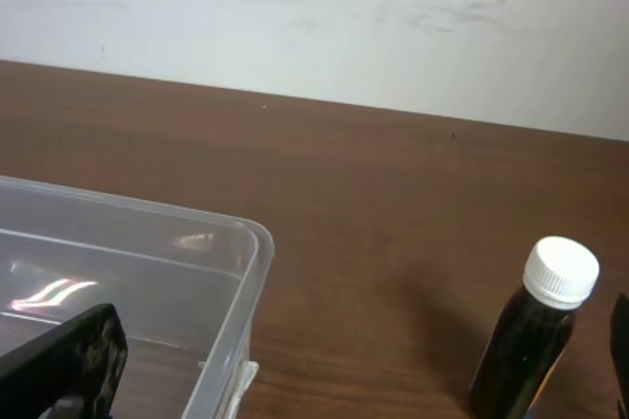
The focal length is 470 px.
[request] If this image were projected onto a see-through screen, is the container at column 17, row 251 on the left or right for viewers behind the screen?
[reply] Right.
[request] If the image were cropped to keep only x < width / 2, would the small dark bottle at column 533, row 330 be cut out?
[reply] Yes.
